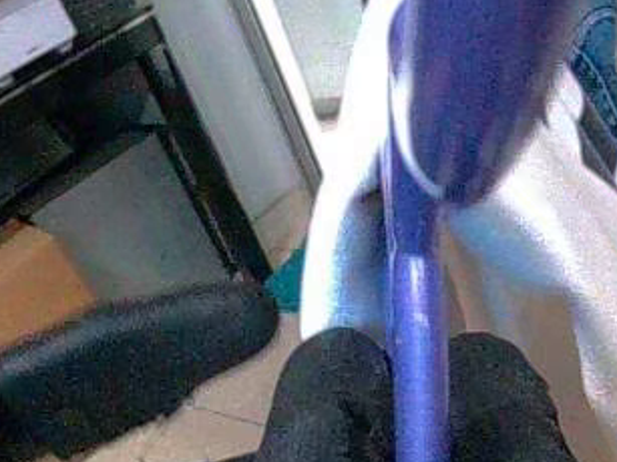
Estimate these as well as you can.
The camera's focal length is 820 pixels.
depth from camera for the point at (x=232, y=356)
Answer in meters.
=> Approx. 0.178 m
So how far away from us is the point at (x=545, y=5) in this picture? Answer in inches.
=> Approx. 2.6 in
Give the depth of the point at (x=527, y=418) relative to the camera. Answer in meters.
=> Approx. 0.071 m
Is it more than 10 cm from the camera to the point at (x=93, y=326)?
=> Yes
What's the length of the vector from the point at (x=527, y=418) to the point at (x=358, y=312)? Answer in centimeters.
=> Approx. 3.3 cm
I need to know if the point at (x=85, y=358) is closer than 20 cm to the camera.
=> Yes
